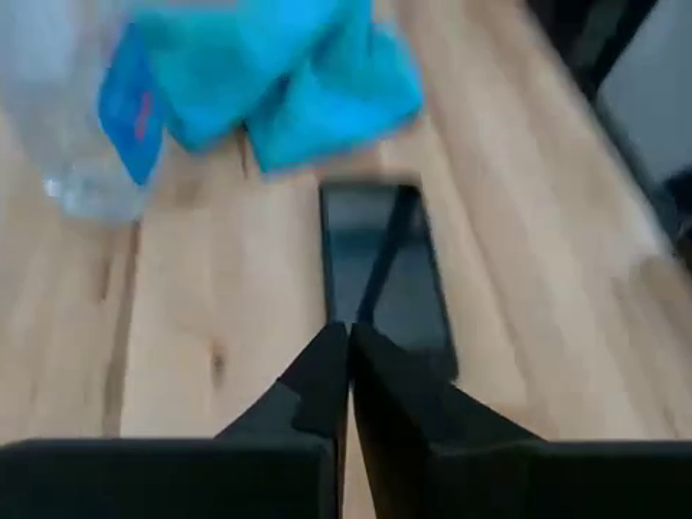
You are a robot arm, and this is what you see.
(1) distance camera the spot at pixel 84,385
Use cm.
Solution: Around 25 cm.
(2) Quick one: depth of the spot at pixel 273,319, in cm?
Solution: Around 29 cm.
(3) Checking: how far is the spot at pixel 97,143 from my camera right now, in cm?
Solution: I'd say 25 cm.
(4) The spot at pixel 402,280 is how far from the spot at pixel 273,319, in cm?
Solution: Straight line: 9 cm.
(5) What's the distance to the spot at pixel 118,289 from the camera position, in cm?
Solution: I'd estimate 29 cm.
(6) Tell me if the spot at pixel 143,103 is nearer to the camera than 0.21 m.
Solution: No
